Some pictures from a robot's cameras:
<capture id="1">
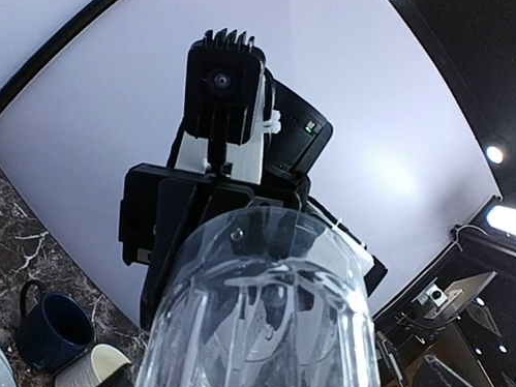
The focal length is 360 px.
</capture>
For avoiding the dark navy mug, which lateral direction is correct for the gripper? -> right
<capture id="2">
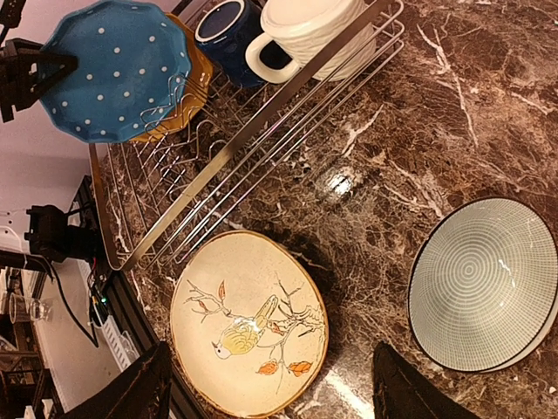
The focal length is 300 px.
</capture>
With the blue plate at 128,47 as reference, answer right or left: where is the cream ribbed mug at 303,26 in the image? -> right
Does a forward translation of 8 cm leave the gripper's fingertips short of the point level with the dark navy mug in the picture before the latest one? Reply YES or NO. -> YES
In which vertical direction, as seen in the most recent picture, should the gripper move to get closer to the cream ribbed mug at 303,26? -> up
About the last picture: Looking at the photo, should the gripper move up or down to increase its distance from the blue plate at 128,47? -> down
